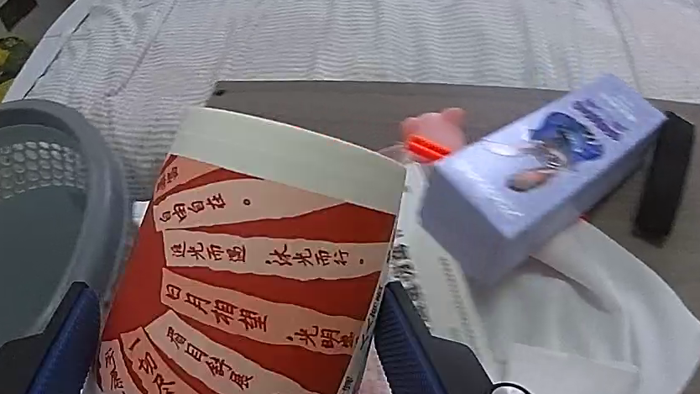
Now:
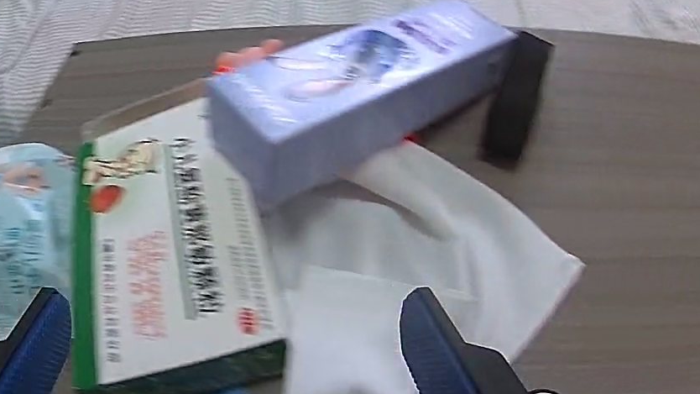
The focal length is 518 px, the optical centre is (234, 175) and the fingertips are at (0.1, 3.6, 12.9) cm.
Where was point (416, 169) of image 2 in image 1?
[589, 246]
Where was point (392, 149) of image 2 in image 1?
[571, 227]
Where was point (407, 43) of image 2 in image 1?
[589, 128]
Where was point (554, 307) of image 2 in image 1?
[692, 373]
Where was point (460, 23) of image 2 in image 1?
[623, 104]
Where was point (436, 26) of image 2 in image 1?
[606, 108]
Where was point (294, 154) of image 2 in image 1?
[513, 242]
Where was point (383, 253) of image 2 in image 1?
[562, 326]
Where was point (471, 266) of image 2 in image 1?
[632, 338]
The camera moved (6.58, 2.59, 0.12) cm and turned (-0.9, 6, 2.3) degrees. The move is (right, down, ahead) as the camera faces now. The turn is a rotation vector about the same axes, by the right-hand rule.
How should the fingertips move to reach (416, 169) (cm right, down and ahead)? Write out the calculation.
Same point in image 1: (589, 246)
Lens distortion: too large to triangulate
Depth ≈ 21.3 cm
Right of the camera ≈ 7.8 cm
Down from the camera ≈ -0.3 cm
Offset = (right, down, depth) - fingertips = (7.8, -0.3, 21.3) - (0.1, 3.6, 12.9) = (7.7, -3.9, 8.4) cm
Would closing now pinch that exact spot? no
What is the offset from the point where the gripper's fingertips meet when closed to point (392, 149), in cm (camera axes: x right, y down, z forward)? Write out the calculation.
Same point in image 1: (571, 227)
Lens distortion: too large to triangulate
Depth ≈ 21.7 cm
Right of the camera ≈ 6.8 cm
Down from the camera ≈ -1.1 cm
Offset = (right, down, depth) - fingertips = (6.8, -1.1, 21.7) - (0.1, 3.6, 12.9) = (6.7, -4.7, 8.8) cm
Would closing now pinch that exact spot? no
